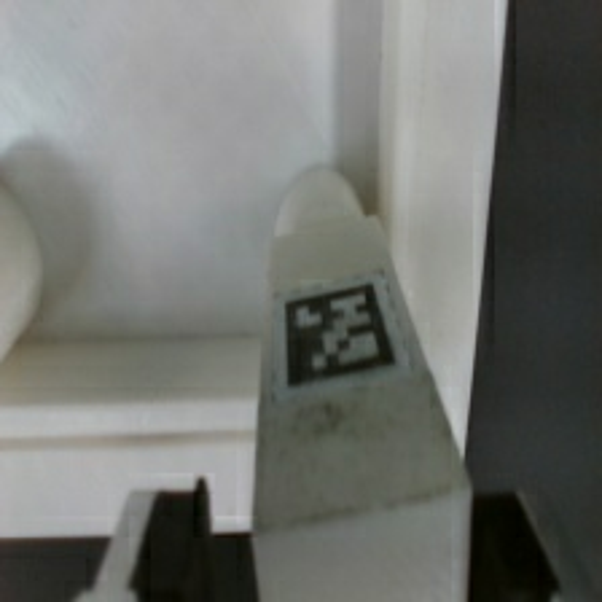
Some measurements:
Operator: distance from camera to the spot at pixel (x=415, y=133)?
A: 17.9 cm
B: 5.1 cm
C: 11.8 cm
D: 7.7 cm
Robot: C: 11.8 cm
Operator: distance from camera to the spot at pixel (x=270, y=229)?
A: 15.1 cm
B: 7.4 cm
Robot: A: 15.1 cm
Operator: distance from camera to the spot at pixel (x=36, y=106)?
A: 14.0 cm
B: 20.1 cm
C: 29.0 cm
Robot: A: 14.0 cm
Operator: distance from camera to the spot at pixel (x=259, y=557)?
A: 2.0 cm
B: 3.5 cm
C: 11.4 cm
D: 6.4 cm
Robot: D: 6.4 cm
